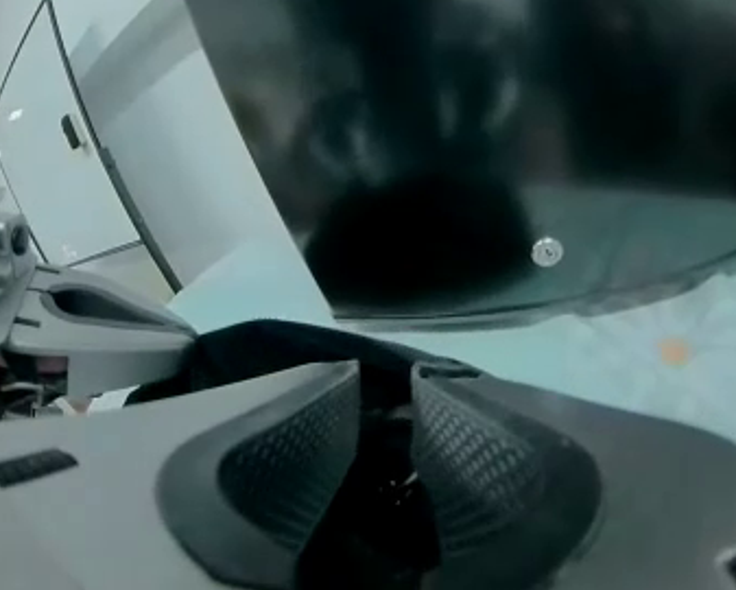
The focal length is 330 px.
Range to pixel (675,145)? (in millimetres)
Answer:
135 millimetres.
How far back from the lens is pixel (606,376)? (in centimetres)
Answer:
19.7 centimetres.
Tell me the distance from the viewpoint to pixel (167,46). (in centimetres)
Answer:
79.5 centimetres.
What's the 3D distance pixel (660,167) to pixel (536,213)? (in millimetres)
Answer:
85 millimetres.
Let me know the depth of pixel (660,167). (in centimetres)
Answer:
14.7 centimetres.
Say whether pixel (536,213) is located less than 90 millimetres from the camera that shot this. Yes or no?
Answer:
No.
